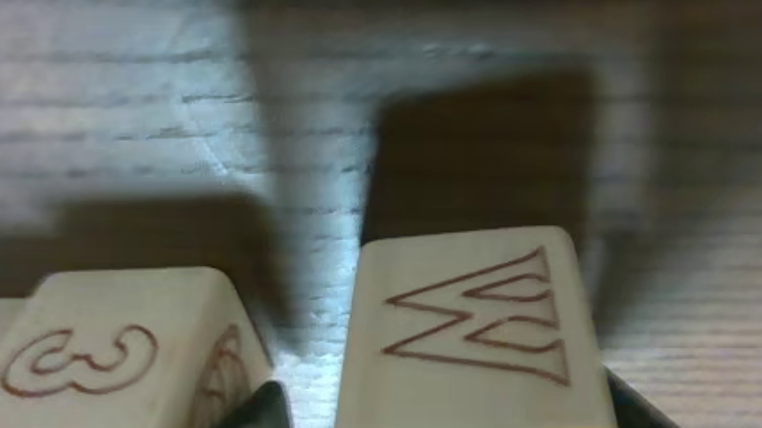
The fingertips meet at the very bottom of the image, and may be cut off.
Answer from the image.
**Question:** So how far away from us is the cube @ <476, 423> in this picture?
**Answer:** about 6.1 centimeters

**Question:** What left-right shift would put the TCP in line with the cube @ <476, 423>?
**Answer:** right: 0.7 centimeters

